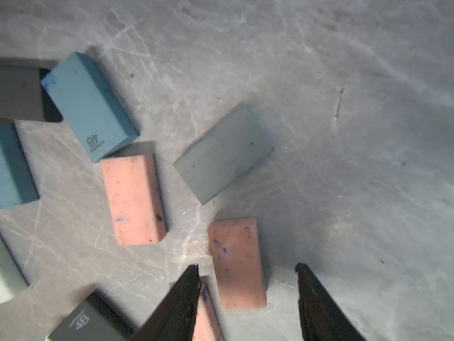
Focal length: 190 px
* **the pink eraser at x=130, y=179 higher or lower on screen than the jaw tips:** higher
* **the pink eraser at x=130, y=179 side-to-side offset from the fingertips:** 60 mm to the left
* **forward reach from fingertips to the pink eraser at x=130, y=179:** 21 mm
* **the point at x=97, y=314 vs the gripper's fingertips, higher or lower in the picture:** lower
